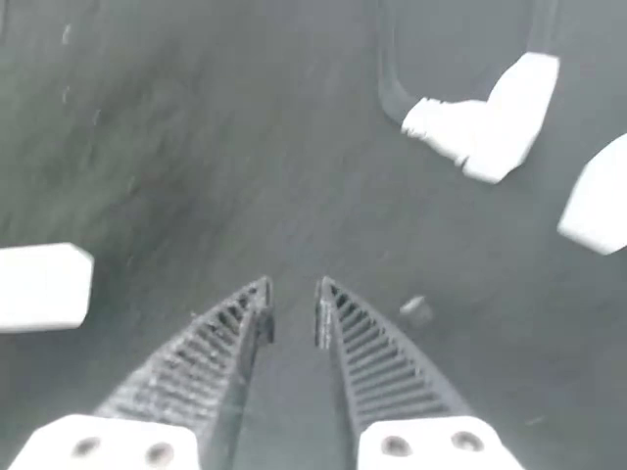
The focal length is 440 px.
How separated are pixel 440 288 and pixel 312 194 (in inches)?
2.96

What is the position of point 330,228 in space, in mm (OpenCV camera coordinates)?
(11, 0, 213)

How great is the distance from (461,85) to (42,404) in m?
0.253

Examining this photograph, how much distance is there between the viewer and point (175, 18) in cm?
25.9

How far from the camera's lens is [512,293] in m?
0.205

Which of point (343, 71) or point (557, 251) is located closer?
point (557, 251)

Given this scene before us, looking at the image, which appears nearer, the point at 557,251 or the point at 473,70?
the point at 557,251

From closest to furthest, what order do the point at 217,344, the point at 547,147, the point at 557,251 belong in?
the point at 217,344 < the point at 557,251 < the point at 547,147

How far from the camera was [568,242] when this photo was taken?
0.214 metres

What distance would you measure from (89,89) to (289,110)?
0.108m

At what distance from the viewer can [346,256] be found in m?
0.209

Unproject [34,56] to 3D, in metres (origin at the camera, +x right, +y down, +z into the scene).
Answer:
(-0.151, -0.095, 0.246)

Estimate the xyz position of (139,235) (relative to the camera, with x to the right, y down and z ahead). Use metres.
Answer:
(-0.079, 0.003, 0.210)

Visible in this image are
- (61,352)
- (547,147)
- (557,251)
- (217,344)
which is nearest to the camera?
(217,344)

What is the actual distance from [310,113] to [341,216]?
62 millimetres

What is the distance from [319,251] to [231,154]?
0.224 ft

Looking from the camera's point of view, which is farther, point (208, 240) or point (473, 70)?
point (473, 70)

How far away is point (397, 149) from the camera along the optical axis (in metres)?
0.230

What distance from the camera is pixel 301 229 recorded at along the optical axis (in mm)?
213

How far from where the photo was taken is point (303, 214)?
0.708 feet

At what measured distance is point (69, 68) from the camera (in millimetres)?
244

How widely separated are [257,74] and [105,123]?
0.276 feet

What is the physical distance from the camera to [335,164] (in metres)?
0.226
